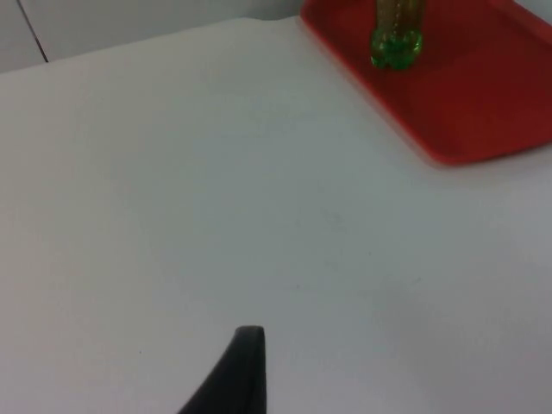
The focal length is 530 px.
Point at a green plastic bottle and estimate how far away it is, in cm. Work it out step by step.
Location: (395, 45)
Edge pixels: (373, 33), (422, 35)
Span in pixels = √((422 − 373)² + (35 − 33)²) = 49 px
Actual span ≈ 5.8 cm
Distance = focal length × actual span ÷ span in pixels = 530 × 5.8 ÷ 49 = 62.7 cm
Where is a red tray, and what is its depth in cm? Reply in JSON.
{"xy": [472, 101], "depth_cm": 59.6}
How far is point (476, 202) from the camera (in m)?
0.507
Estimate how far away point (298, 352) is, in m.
0.420
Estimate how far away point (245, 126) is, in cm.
59.8
